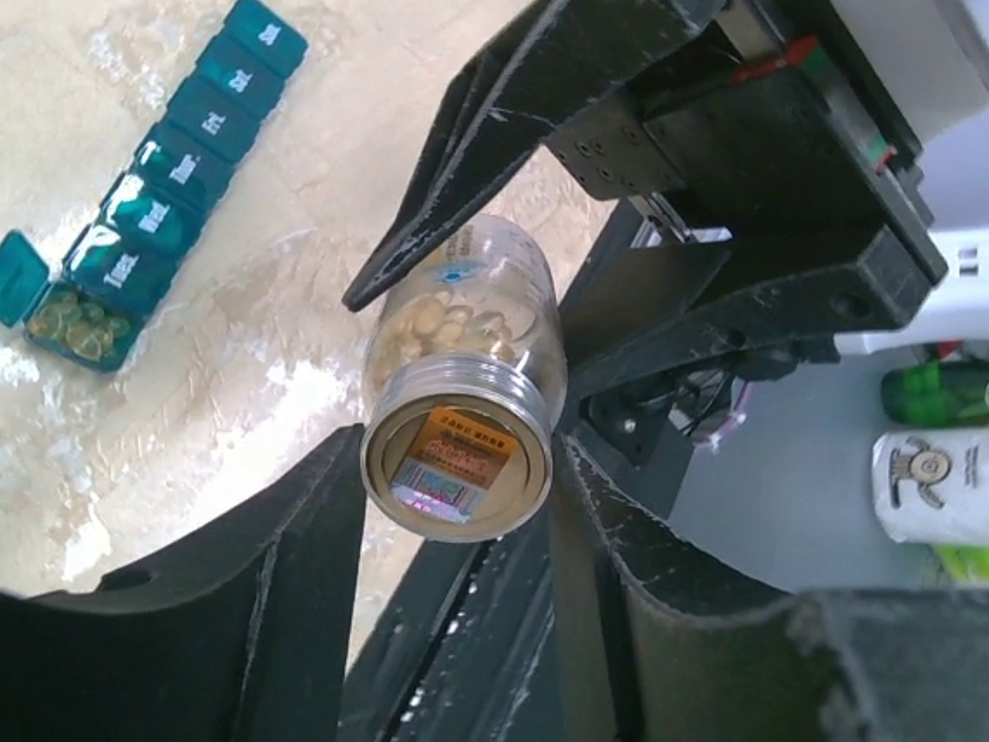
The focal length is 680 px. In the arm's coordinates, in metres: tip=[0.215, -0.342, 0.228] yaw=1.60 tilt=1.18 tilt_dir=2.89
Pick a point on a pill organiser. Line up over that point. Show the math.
Pill organiser: pixel (153, 196)
Going straight down, the gripper lands at: (457, 442)
Offset right in the image ≈ -0.047 m
Offset up in the image ≈ 0.120 m
Image right, in the arm's axes = (cos(yaw), sin(yaw)) = (cos(1.60), sin(1.60)) = (-0.029, 1.000)
Image up, in the arm's axes = (-sin(yaw), cos(yaw)) = (-1.000, -0.029)
Move = offset right × image right + offset up × image up = -0.047 × (-0.029, 1.000) + 0.120 × (-1.000, -0.029) = (-0.119, -0.050) m
Target = tip + move = (0.215, -0.342) + (-0.119, -0.050) = (0.096, -0.392) m
Length of the move = √((-0.119)² + (-0.050)²) = 0.129 m
Lined up to begin with (within 0.02 m)? 0.129 ≥ 0.02, so no
